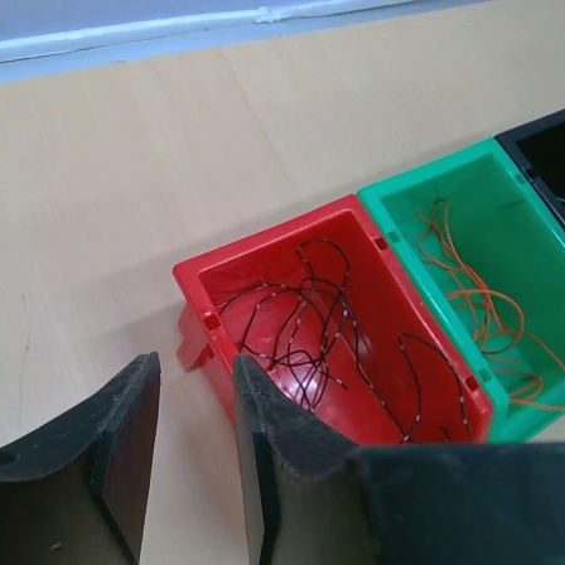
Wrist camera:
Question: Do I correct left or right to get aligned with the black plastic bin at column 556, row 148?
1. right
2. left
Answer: 1

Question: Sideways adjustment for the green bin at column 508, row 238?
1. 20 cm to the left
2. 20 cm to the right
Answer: 2

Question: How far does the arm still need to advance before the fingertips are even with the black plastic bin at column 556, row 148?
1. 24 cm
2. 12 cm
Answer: 1

